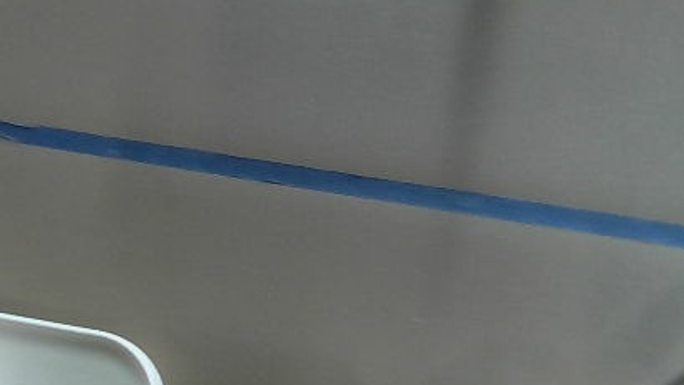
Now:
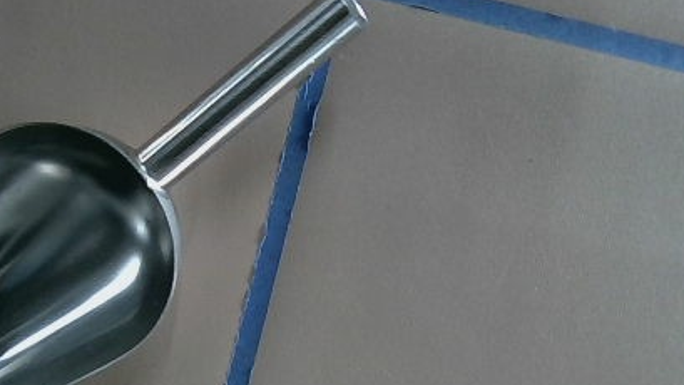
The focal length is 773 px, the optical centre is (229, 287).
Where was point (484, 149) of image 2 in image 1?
out of view
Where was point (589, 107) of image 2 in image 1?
out of view
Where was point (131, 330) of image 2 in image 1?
out of view
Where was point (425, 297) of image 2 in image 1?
out of view
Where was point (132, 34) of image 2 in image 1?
[548, 310]
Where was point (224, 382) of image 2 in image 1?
out of view
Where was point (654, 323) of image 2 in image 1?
out of view
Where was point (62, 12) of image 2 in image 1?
[479, 294]
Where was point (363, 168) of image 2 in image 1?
out of view
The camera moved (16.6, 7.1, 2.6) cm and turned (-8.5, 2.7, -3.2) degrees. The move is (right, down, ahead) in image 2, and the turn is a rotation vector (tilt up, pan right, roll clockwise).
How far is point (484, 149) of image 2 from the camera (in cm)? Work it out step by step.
Match in image 1: out of view, so can't triangulate
Depth by eye ≈ 32.1 cm
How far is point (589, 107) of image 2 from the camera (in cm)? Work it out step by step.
Match in image 1: out of view, so can't triangulate
Depth by eye ≈ 31.7 cm
